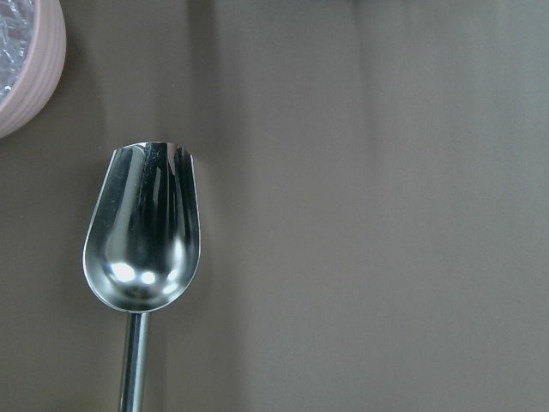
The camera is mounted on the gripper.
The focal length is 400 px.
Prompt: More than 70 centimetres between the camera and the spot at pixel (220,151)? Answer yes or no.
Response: no

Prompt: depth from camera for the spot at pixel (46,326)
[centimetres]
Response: ~37.8 centimetres

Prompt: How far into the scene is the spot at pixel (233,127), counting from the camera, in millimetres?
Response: ~366 millimetres

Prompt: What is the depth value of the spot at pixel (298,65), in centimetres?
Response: ~36.3 centimetres

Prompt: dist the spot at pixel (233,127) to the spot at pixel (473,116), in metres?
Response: ~0.218 metres

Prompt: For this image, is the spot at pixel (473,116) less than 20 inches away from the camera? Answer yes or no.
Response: yes

